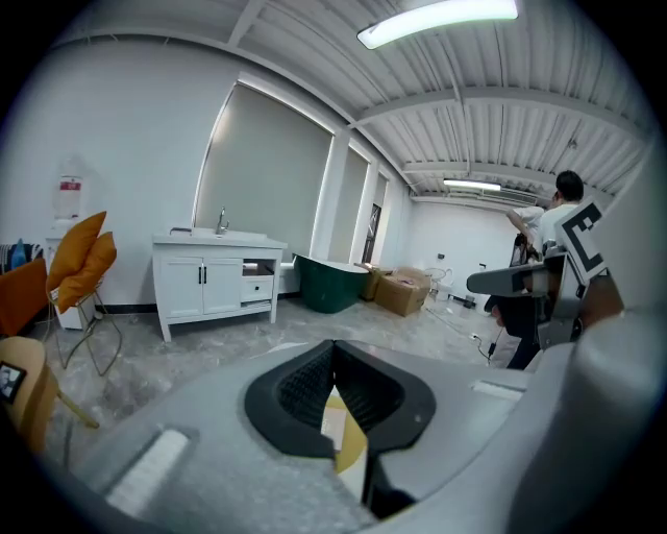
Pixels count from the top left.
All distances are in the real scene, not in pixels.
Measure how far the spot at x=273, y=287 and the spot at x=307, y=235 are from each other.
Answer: Around 3.3ft
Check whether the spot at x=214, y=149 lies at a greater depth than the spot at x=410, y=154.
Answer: No
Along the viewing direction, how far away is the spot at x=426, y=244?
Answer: Around 11.9ft
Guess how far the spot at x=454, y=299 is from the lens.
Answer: Around 10.6ft
